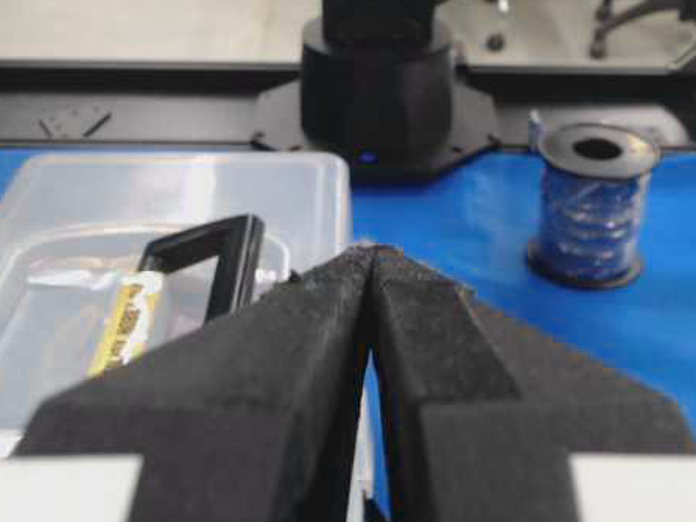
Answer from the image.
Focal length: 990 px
(1) Which is nearer in depth, pixel <631, 306> or pixel <660, 275>?
Solution: Pixel <631, 306> is closer to the camera.
(2) Which is nearer in depth, pixel <648, 505> or pixel <665, 318>?
Solution: Pixel <648, 505> is closer to the camera.
(3) Which is nearer in depth, pixel <133, 374> or pixel <394, 39>?
Solution: Pixel <133, 374> is closer to the camera.
(4) From where this photo was taken, how far away is pixel <695, 357>?
Solution: Around 4.4in.
(5) How far apart, point to point, are pixel <695, 357> and pixel <665, 318>?
Solution: Somewhere around 0.4in.
